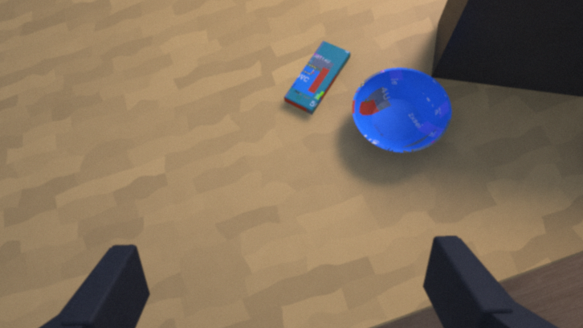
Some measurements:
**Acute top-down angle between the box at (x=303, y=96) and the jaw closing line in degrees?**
56 deg

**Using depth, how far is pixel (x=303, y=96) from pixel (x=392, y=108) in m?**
0.10 metres

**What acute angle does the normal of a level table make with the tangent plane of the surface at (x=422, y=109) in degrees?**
52 deg

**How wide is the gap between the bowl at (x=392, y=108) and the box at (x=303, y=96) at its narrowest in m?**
0.04 metres

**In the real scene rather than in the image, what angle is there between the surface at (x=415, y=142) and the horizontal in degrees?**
45 deg

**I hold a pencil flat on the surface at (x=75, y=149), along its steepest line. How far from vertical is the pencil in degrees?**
90 deg

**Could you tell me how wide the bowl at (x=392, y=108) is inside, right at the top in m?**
0.09 metres

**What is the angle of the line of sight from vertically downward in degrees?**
22 deg

